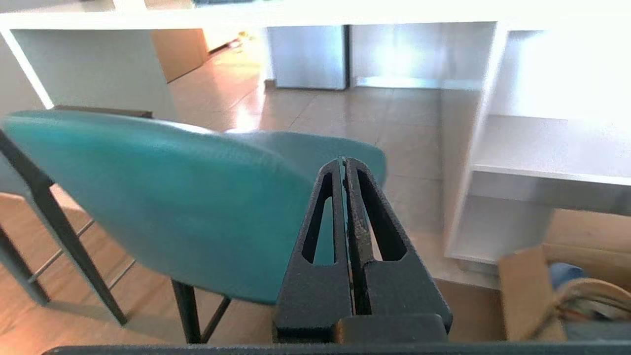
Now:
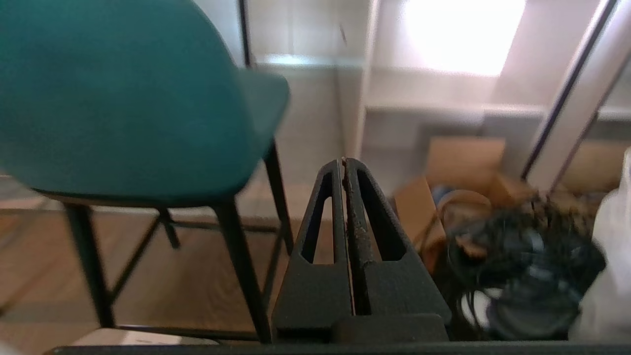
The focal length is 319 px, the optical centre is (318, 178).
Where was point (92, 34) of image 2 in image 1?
[186, 195]
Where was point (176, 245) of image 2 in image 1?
hidden
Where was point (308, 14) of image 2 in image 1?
[415, 35]
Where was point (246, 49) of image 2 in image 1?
[348, 71]
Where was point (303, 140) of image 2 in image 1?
[398, 176]
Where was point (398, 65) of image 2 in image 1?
[521, 114]
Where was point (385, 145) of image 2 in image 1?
[493, 195]
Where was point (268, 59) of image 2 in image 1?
[369, 81]
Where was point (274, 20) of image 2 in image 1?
[379, 43]
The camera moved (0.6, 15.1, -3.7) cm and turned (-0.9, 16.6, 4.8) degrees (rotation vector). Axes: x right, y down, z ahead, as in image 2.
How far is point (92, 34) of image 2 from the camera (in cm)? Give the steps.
Match in image 1: (186, 195)
Lens distortion: small
Corrected for the turn = (186, 195) rotated by (0.9, -16.6, -4.8) degrees = (62, 210)
Parallax in y = 210 - 34 = 176 px
Pixels from centre = 210 - 178 = 32 px
Depth = (focal length × move down - pixels from centre × move ahead) / parallax = (319 × 15.1 - 32 × (-3.7)) / 176 = (4816.9 - (-118.4)) / 176 = 4935.3 / 176 = 28.0 cm
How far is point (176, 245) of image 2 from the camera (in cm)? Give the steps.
Match in image 1: hidden, so can't triangulate
Estimated depth ≈ 106.7 cm
